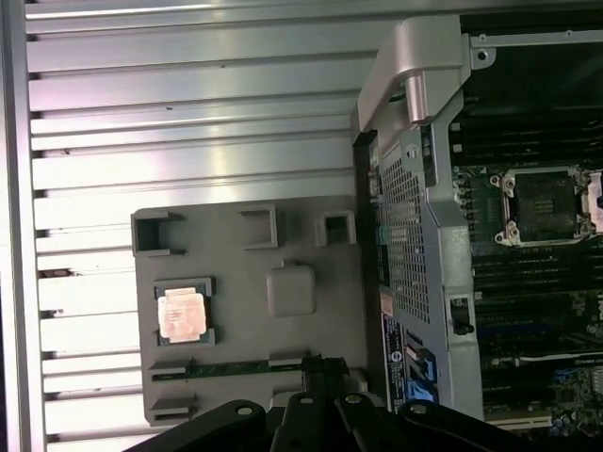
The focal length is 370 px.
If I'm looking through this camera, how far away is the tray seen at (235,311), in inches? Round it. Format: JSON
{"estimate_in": 14}
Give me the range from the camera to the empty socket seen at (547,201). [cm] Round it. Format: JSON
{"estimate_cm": 36}
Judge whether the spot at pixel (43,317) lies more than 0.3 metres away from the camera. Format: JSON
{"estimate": true}
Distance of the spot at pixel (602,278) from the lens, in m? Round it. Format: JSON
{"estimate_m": 0.35}
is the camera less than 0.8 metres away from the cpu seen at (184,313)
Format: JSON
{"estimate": true}
